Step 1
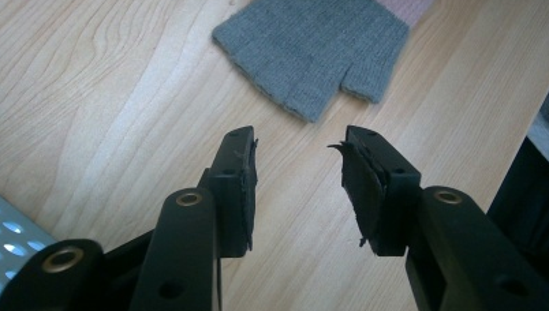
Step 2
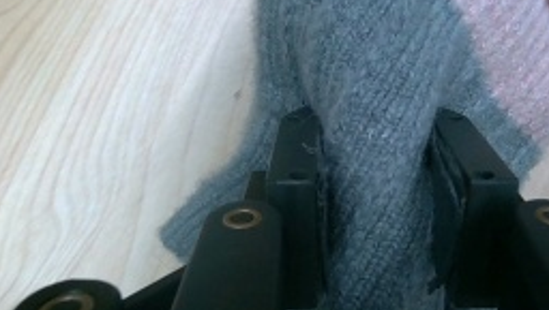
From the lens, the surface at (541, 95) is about 11.1 cm away.
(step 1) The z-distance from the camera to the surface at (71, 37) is 18.9 cm.
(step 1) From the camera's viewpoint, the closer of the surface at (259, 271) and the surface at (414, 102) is the surface at (259, 271).
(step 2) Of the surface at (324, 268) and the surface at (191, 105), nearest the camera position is the surface at (324, 268).
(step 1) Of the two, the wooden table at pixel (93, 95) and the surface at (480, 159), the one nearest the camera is the wooden table at pixel (93, 95).
